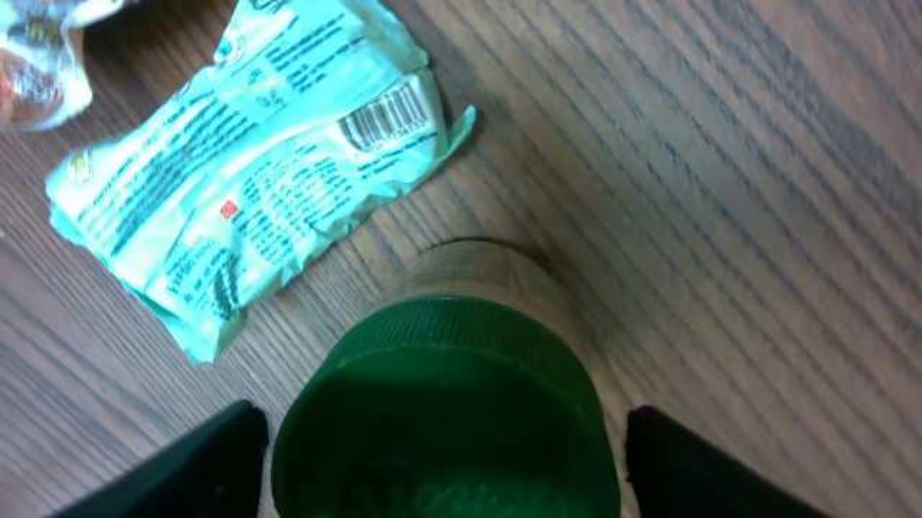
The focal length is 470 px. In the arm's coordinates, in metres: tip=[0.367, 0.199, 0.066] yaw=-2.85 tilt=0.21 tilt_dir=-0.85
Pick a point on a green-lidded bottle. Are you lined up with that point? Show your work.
Green-lidded bottle: pixel (442, 425)
Spot straight below the gripper: (455, 428)
Offset right in the picture: about -0.001 m
Offset up in the picture: about 0.010 m
Picture right, in the arm's axes = (cos(yaw), sin(yaw)) = (cos(-2.85), sin(-2.85)) = (-0.958, -0.287)
Picture up, in the arm's axes = (-sin(yaw), cos(yaw)) = (0.287, -0.958)
Move = offset right * picture right + offset up * picture up = -0.001 * (-0.958, -0.287) + 0.010 * (0.287, -0.958) = (0.004, -0.009) m
Target = tip + move = (0.367, 0.199) + (0.004, -0.009) = (0.371, 0.190) m
Length of the move = sqrt(0.004^2 + (-0.009)^2) = 0.010 m
Lined up (within 0.02 m)? 0.010 < 0.02, so yes
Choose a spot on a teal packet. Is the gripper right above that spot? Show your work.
Teal packet: pixel (298, 135)
Spot straight below the gripper: (455, 428)
Offset right in the picture: about -0.050 m
Offset up in the picture: about 0.058 m
Picture right, in the arm's axes = (cos(yaw), sin(yaw)) = (cos(-2.85), sin(-2.85)) = (-0.958, -0.287)
Picture up, in the arm's axes = (-sin(yaw), cos(yaw)) = (0.287, -0.958)
Move = offset right * picture right + offset up * picture up = -0.050 * (-0.958, -0.287) + 0.058 * (0.287, -0.958) = (0.065, -0.041) m
Target = tip + move = (0.367, 0.199) + (0.065, -0.041) = (0.432, 0.158) m
Length of the move = sqrt(0.065^2 + (-0.041)^2) = 0.077 m
Lined up (within 0.02 m)? 0.077 >= 0.02, so no
